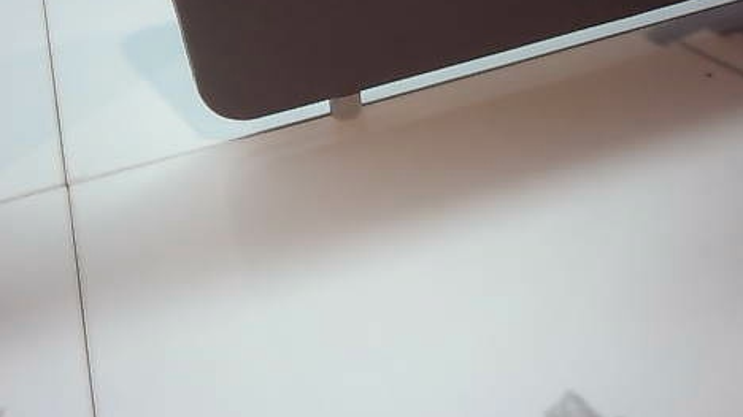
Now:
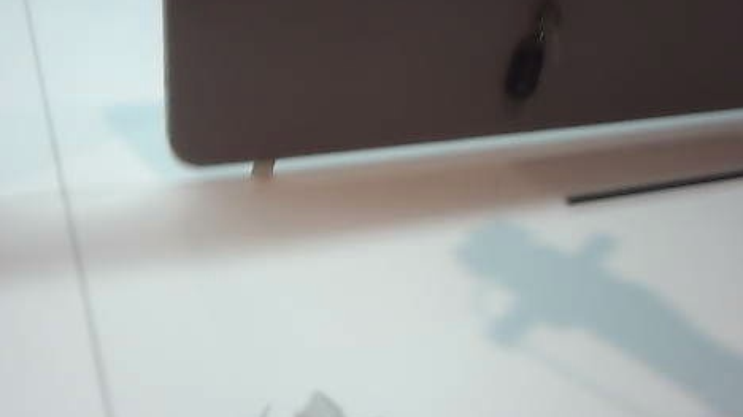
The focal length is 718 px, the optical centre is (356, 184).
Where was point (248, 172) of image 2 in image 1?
[326, 107]
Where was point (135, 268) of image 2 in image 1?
[164, 301]
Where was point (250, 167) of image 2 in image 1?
[326, 104]
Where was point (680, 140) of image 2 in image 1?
out of view
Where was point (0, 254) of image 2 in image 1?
out of view
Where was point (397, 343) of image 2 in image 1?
[599, 405]
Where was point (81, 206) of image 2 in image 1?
[88, 200]
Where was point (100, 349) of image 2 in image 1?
out of view
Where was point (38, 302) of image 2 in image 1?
[20, 381]
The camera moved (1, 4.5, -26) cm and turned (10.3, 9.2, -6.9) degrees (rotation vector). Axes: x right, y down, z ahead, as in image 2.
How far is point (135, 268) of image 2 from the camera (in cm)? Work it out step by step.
Same point in image 1: (164, 301)
Lens distortion: small
With the camera's turn undone = (164, 301) rotated by (-10.3, -9.2, 6.9) degrees = (-1, 416)
Shift in y = 416 - 268 = 148 px
Pixels from centre = 416 - 184 = 232 px
Depth = (focal length * move down - pixels from centre * move ahead) / shift = (718 * 4.5 - 232 * (-26)) / 148 = (3231 - (-6032)) / 148 = 9263 / 148 = 62.6 cm
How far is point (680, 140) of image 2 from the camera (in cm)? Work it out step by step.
Same point in image 1: out of view, so can't triangulate
Depth: about 98.7 cm
